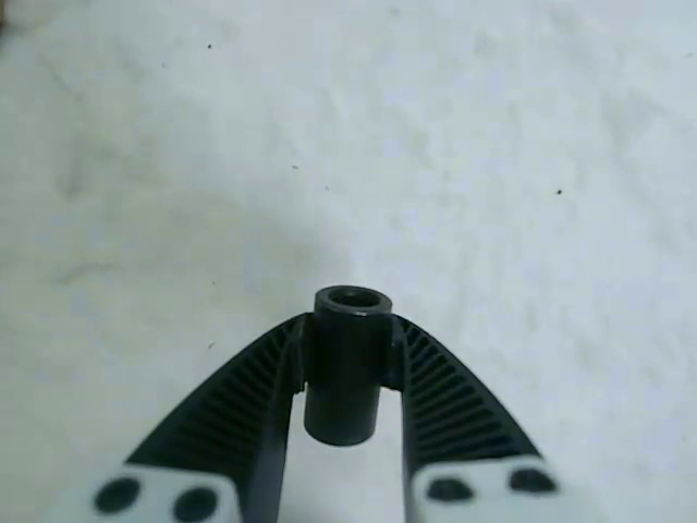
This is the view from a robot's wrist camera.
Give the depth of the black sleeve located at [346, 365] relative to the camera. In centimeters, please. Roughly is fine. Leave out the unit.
12
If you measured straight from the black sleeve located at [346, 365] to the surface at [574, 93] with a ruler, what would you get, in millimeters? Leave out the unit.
95
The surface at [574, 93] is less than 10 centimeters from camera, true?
no
